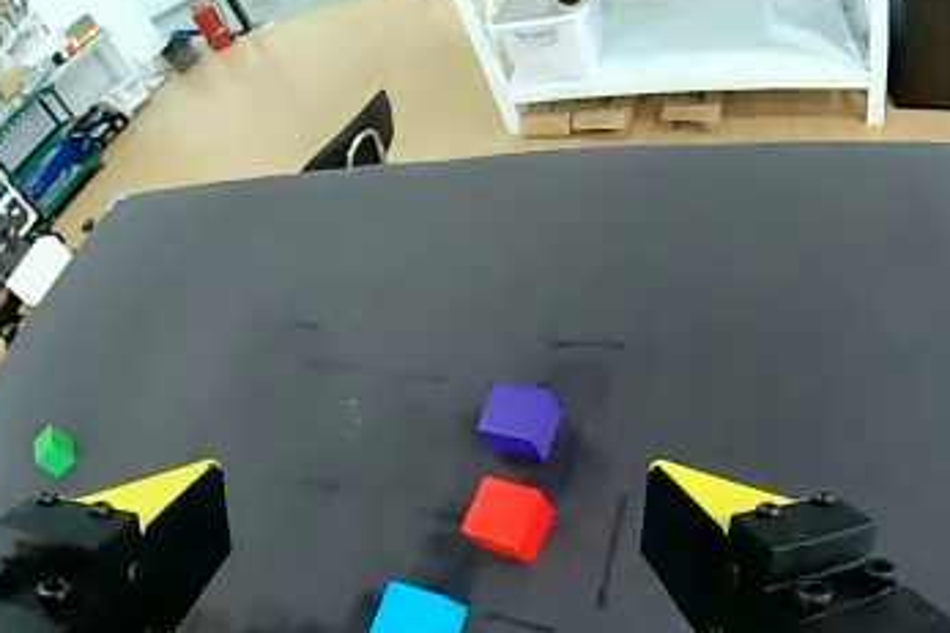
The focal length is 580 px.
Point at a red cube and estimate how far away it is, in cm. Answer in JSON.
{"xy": [507, 519], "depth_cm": 24.3}
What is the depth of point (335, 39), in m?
3.147
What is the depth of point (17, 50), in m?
3.057
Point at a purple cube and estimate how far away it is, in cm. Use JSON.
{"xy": [521, 423], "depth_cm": 27.6}
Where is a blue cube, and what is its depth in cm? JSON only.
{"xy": [422, 623], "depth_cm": 22.2}
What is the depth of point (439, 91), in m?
2.235
